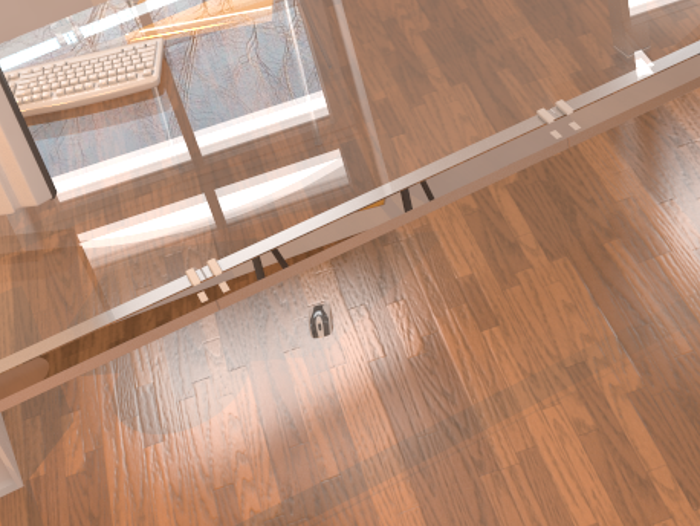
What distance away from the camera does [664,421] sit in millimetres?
2783

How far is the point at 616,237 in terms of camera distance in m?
3.23

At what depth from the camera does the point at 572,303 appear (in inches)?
122

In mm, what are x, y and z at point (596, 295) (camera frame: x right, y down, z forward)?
(566, 75, 3098)

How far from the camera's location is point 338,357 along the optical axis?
10.3 feet

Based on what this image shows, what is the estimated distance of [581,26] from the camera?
258 centimetres

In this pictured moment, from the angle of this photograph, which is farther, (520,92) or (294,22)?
(294,22)

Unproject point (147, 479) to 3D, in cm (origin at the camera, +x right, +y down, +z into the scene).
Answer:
(-44, 47, 300)

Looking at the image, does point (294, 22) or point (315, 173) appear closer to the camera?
point (315, 173)

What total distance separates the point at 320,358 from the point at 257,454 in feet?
0.97

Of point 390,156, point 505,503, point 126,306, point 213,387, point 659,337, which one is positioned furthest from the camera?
point 213,387

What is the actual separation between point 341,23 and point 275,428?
90cm

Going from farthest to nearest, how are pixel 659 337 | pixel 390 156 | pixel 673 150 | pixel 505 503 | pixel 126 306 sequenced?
pixel 673 150 → pixel 659 337 → pixel 505 503 → pixel 390 156 → pixel 126 306

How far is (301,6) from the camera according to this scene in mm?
2880

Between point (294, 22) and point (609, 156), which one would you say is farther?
point (609, 156)

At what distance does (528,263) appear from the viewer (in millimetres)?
3234

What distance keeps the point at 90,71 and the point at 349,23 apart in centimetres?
54

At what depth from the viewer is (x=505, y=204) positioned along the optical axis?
11.2 ft

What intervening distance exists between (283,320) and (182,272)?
1.01m

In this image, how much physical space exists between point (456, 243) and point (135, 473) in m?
0.95

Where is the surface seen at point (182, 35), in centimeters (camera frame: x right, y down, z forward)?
(-36, -49, 290)

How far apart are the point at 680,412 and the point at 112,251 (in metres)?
1.21

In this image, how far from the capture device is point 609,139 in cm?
352
